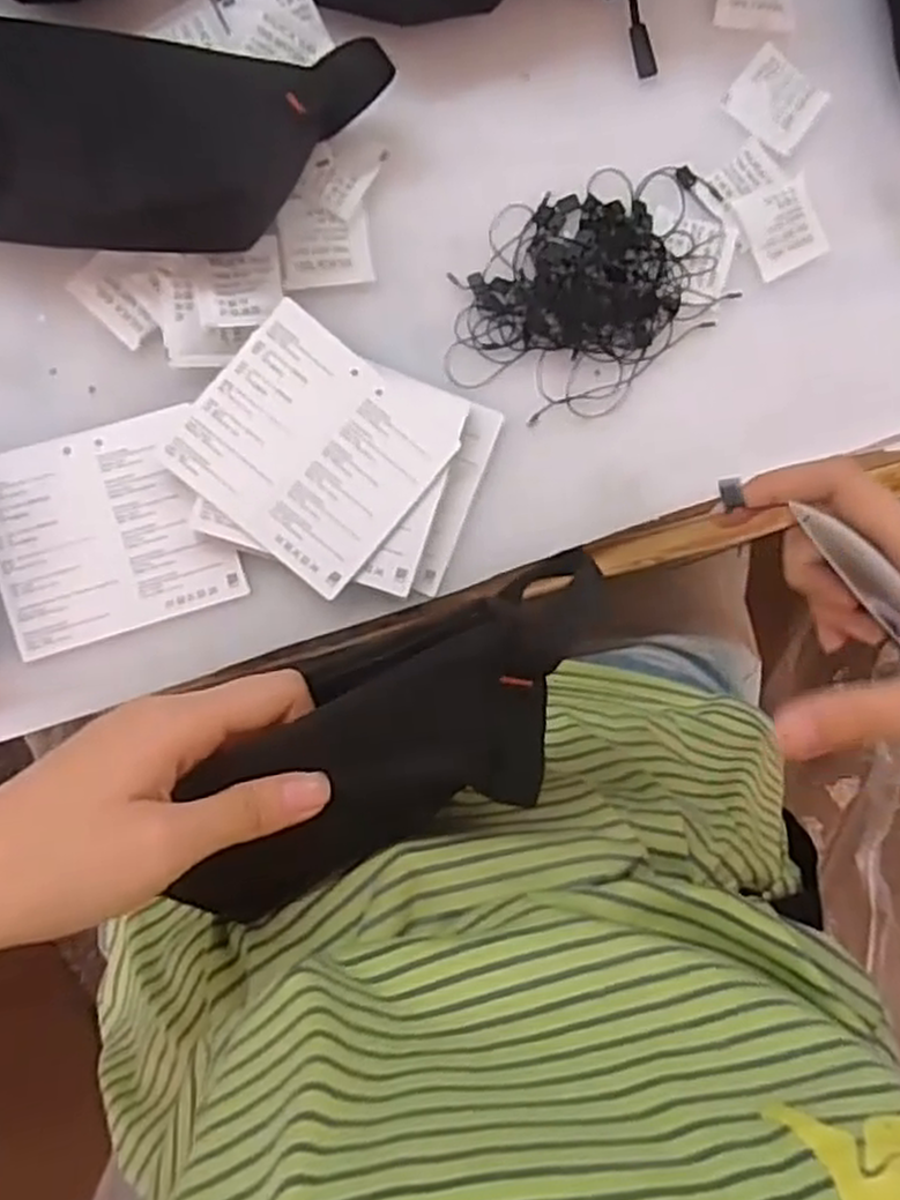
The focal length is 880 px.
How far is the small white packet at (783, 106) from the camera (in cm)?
42.2
